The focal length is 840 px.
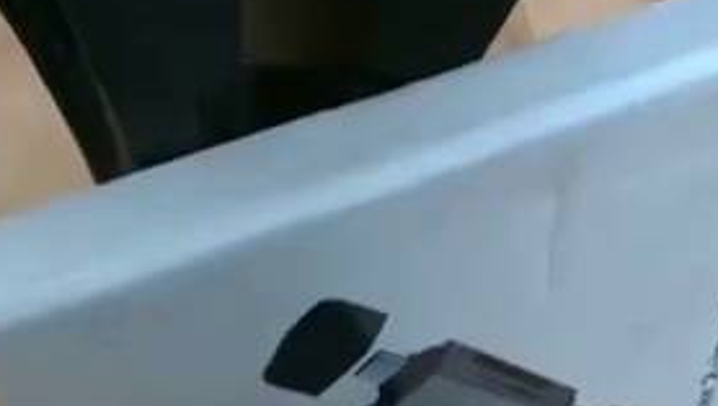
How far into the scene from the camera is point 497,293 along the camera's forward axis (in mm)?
96

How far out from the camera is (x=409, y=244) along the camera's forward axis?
0.283 feet

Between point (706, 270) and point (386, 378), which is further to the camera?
point (706, 270)

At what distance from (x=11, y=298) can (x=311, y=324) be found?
30 mm

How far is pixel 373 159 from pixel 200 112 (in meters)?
0.030

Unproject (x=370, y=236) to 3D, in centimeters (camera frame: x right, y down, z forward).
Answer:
(0.1, 0.3, 8.3)

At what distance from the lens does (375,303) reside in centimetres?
8.8

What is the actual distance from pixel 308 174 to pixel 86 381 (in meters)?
0.029

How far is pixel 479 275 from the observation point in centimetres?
9.3

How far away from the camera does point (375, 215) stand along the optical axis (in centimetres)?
8.2

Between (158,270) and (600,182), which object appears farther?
(600,182)

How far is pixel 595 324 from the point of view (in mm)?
109

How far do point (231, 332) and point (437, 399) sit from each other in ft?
0.107

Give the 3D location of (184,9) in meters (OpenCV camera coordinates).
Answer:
(-0.020, -0.022, 0.098)

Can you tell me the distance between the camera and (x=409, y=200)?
0.083 meters

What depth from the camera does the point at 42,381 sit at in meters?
0.074

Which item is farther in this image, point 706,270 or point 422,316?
point 706,270

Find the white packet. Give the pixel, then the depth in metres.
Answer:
[427, 303], 0.092 metres
